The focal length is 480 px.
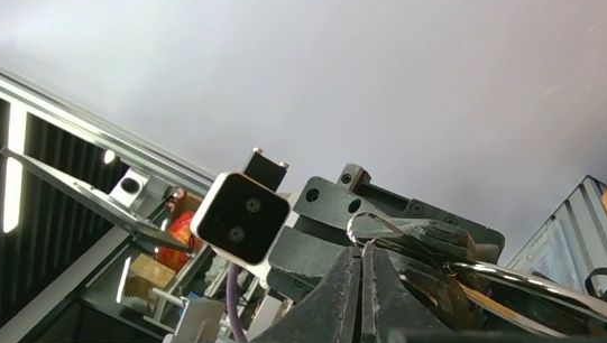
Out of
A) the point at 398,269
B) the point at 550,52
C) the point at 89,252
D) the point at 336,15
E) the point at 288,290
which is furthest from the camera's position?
the point at 89,252

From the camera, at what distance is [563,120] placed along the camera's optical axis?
0.58 meters

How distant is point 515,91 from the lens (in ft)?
1.92

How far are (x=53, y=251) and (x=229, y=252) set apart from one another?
4600 millimetres

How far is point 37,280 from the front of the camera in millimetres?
4317

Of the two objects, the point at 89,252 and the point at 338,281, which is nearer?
the point at 338,281

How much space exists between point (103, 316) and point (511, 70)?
15.699 feet

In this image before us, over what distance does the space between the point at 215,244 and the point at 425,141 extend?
45.8cm

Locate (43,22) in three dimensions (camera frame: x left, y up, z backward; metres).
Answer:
(0.368, 0.211, -0.748)

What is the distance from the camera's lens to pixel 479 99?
1.987ft

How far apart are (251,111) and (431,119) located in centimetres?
25.8

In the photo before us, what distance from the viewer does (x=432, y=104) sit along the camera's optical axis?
2.062 ft

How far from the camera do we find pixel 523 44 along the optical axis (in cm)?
55.8

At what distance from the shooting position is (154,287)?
438.1 cm

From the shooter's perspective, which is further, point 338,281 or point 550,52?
point 550,52

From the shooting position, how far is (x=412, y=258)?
0.491 ft

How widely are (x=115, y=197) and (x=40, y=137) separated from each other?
10.366ft

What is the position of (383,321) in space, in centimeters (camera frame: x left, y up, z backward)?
(-1.4, -2.7, -8.4)

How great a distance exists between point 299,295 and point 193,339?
0.48 m

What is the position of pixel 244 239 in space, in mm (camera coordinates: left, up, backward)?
(31, -37, -268)

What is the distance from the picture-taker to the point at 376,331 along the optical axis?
0.08 meters

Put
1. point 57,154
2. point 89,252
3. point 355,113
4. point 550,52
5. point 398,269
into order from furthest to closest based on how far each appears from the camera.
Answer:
1. point 89,252
2. point 57,154
3. point 355,113
4. point 550,52
5. point 398,269

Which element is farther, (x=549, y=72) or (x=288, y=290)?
(x=549, y=72)
